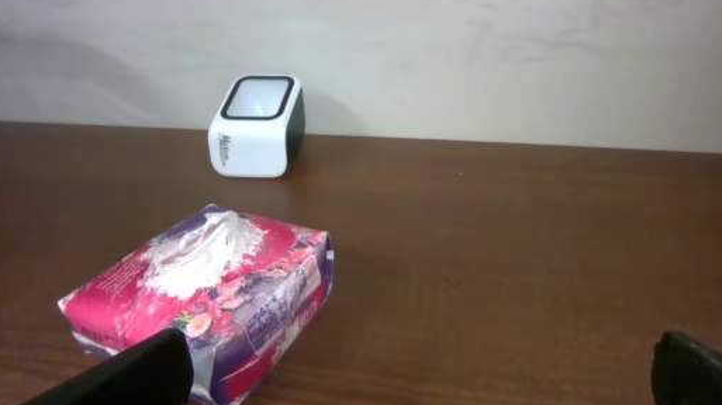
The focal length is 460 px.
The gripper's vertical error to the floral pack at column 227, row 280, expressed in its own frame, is 9 cm down.
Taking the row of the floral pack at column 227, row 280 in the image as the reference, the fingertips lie below it.
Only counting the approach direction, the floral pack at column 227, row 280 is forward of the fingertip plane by 15 cm.
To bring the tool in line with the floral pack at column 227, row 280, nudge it left.
